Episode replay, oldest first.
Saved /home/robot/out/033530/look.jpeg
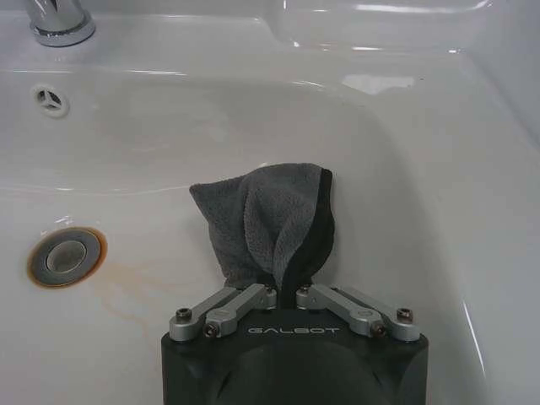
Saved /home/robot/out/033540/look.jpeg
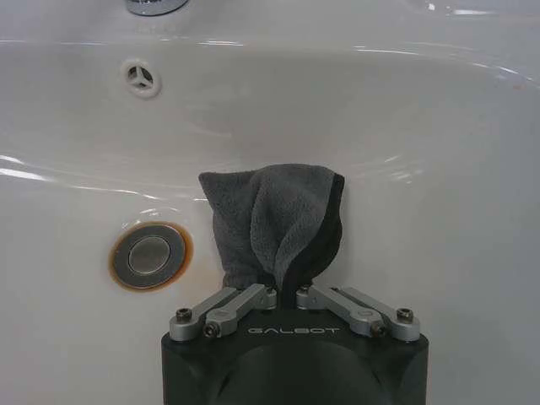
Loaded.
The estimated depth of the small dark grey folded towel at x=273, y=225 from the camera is 184 millimeters.
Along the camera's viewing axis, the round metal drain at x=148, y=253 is 268 millimeters out.
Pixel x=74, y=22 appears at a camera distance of 234 millimeters.
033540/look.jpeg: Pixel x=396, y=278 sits 217 millimeters from the camera.
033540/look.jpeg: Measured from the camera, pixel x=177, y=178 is 282 millimeters away.
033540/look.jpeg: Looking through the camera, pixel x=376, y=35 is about 211 millimeters away.
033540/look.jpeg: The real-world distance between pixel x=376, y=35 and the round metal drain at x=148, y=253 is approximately 232 millimeters.
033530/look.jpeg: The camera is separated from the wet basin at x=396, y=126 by 215 millimeters.
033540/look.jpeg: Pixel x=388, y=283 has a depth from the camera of 217 millimeters.
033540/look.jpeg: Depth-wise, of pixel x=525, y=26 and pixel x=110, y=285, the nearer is pixel x=525, y=26.
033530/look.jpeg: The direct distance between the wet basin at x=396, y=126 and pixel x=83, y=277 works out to 280 millimeters.
